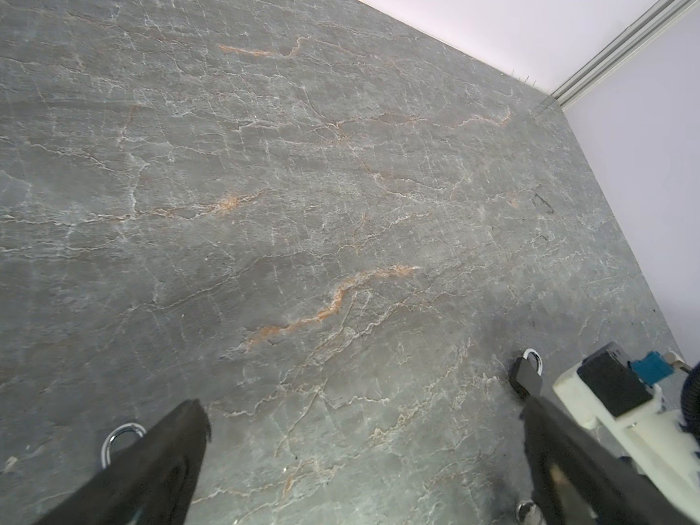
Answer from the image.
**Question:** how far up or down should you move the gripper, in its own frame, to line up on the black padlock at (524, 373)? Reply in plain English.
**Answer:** The gripper's vertical error to the black padlock at (524, 373), expressed in its own frame, is 0.165 m down.

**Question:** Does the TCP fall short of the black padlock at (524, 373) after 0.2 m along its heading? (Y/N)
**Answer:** N

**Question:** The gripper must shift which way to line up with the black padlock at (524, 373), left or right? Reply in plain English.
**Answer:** Relative to the end effector, the black padlock at (524, 373) falls on the right.

